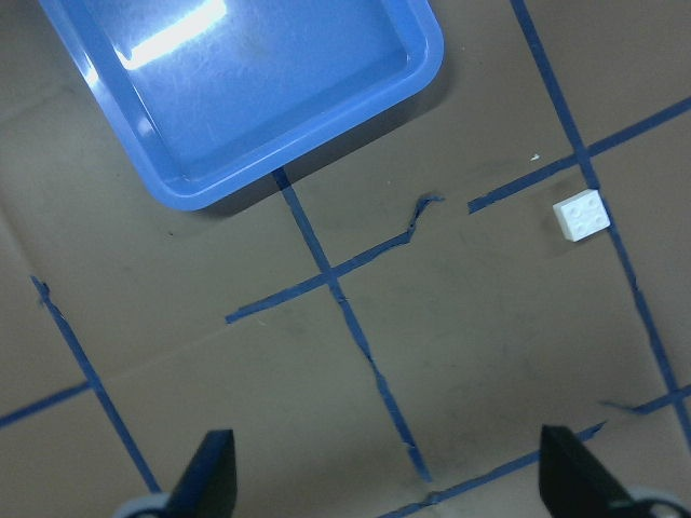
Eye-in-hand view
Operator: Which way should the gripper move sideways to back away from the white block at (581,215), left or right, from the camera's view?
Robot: left
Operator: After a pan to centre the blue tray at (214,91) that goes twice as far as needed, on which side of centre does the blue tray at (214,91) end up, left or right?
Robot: right
